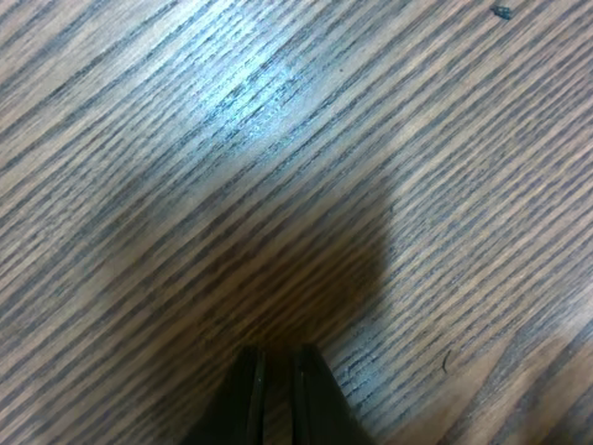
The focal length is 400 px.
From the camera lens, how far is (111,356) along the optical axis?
9.3 cm

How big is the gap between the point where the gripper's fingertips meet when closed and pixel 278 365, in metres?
0.003

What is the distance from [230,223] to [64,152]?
41 mm

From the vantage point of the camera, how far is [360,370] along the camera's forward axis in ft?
0.33

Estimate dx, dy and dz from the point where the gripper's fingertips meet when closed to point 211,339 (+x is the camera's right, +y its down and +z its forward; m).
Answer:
(-0.014, -0.006, 0.000)

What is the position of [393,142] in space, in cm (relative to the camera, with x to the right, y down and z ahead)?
(2.3, -1.9, 9.6)

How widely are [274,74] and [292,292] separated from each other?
0.05 metres

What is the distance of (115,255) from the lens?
3.60 inches

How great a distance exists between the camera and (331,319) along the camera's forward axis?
0.320ft

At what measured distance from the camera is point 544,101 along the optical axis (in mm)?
99

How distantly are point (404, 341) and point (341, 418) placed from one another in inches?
1.68

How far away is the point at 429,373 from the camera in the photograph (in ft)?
0.33

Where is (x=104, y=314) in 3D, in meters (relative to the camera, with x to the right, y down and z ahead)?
(-0.045, 0.022, 0.092)

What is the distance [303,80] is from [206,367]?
2.81 inches

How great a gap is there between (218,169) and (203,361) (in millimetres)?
46

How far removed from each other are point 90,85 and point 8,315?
57 millimetres

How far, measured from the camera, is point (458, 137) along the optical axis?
0.319ft

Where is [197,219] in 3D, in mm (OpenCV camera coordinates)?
(-23, -1, 93)

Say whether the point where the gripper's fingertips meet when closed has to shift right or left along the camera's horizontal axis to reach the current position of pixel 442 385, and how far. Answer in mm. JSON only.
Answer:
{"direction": "right", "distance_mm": 43}

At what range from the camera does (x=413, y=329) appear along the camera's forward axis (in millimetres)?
100

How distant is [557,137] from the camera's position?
0.327 feet
